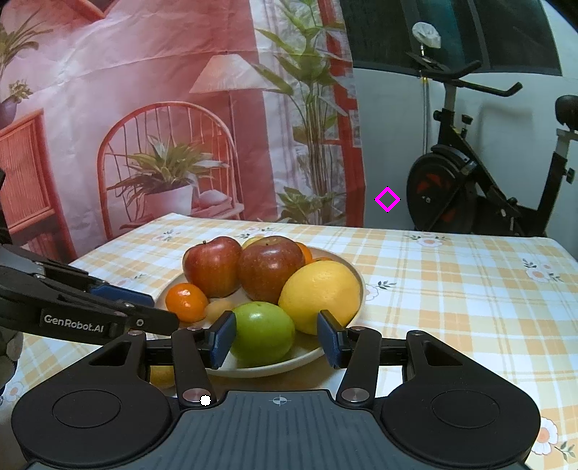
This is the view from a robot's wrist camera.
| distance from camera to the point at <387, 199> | 57.0 in. |
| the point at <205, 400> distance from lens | 2.2 in. |
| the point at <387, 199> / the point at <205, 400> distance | 62.0 in. |
